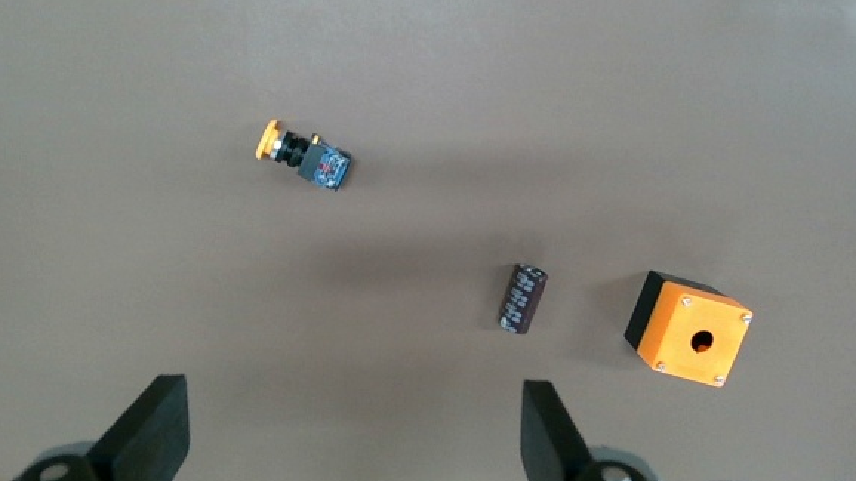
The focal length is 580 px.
Q1. How far should I advance the hand so its fingertips are level with the orange box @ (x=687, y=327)? Round it.
A1. 33 cm.

Q2. What is the forward (approach-axis) distance from the jaw tips to the dark cylinder @ (x=527, y=283)? Round it.
A2. 37 cm.

